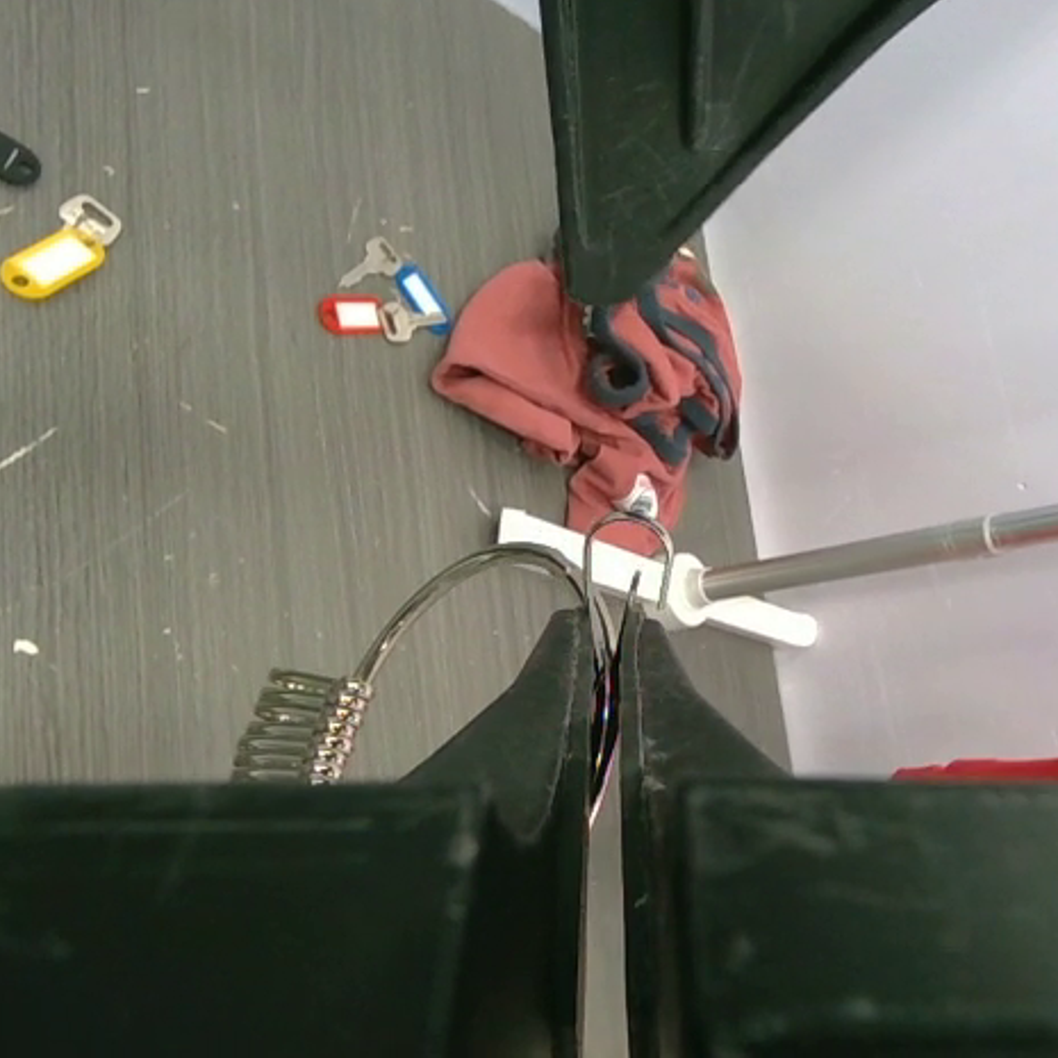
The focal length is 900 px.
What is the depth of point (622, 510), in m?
0.641
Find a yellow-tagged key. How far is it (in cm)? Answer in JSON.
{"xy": [32, 274], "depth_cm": 39.4}
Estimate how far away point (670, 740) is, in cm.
8.9
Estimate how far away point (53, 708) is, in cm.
36.7
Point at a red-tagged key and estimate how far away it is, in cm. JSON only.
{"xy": [351, 317], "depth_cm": 52.8}
